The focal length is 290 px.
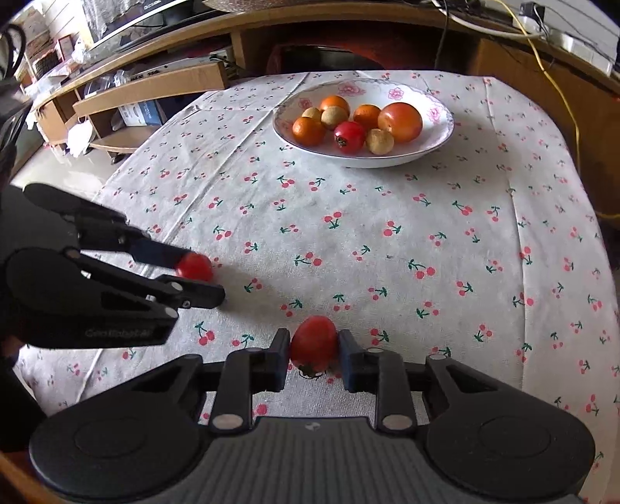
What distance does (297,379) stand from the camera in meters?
0.162

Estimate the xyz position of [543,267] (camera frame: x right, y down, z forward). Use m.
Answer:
(0.179, -0.001, 0.171)

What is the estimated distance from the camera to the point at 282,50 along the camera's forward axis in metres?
0.425

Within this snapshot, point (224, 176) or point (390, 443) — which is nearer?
point (390, 443)

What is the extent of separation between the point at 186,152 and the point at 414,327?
0.319 meters

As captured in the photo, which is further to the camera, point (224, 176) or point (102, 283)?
point (224, 176)

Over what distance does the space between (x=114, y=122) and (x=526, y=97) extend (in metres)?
1.141

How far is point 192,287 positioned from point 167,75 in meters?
0.527

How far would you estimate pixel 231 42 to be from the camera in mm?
419

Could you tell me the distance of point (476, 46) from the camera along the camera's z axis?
0.294 metres

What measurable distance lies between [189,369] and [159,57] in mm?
801

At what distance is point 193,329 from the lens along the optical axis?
18.8cm

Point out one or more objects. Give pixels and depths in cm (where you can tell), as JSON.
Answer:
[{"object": "yellow cable", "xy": [561, 89]}, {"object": "bowl", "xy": [438, 128], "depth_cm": 24.6}]

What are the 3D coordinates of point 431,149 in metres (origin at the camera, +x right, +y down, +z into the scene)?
(0.098, -0.098, 0.208)

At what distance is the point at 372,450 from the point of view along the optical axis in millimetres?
48

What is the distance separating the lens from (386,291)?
0.608ft

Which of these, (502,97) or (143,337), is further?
(502,97)

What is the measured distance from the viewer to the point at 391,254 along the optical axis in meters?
0.199
